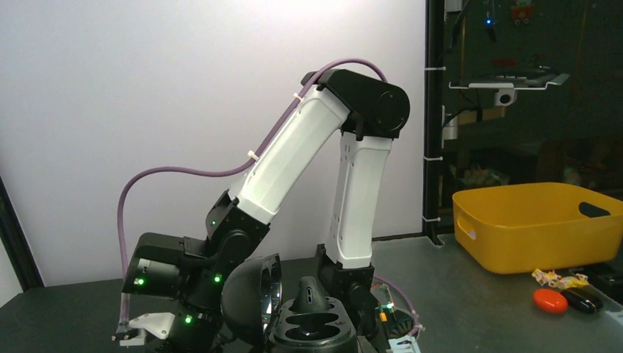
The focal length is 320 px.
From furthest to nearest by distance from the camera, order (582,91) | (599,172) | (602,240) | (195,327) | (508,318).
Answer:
(599,172), (582,91), (602,240), (508,318), (195,327)

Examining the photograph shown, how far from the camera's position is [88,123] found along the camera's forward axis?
2.331 ft

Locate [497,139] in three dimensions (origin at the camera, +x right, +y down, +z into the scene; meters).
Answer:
(1.596, -0.346, 2.774)

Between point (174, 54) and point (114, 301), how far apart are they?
1.794 feet

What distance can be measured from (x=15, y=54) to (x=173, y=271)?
649 millimetres

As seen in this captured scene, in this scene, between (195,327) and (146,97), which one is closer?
(195,327)

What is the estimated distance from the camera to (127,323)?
414 millimetres

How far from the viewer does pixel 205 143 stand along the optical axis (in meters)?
0.746

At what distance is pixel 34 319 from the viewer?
648mm

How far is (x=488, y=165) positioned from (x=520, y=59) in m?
0.899

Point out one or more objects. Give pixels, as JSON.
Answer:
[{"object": "small black oval charging case", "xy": [312, 326]}, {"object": "yellow bin", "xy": [536, 224]}]

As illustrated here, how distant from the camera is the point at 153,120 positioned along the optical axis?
72.1 centimetres

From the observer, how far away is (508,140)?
2789 millimetres

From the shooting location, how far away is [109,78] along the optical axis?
0.688 meters

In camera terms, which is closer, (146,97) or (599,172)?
(146,97)

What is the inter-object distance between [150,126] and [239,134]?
0.200 metres

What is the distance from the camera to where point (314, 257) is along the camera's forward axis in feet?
2.589

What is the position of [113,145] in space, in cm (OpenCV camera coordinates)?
(-46.1, -7.6, 72.9)
